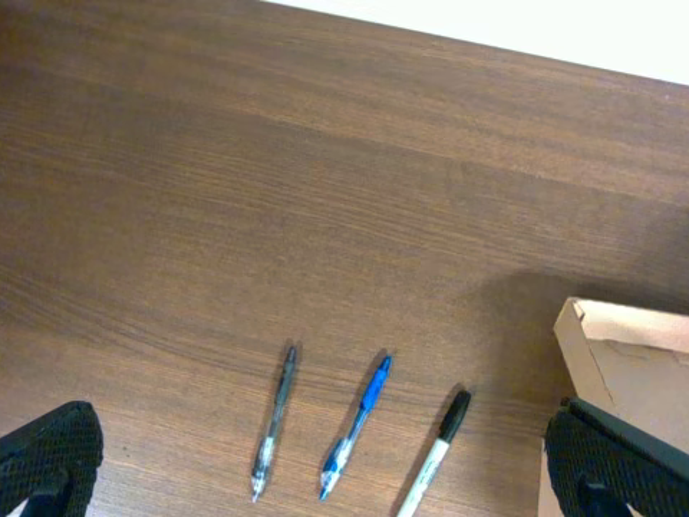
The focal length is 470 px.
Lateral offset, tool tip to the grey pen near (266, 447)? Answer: left 6.0cm
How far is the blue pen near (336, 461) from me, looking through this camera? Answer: 42.9cm
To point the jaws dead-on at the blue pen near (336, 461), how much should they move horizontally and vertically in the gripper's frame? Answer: right 0.6cm / down 28.5cm
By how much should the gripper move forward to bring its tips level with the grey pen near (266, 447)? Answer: 24.2cm
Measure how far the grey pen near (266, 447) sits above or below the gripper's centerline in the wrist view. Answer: down 27.6cm
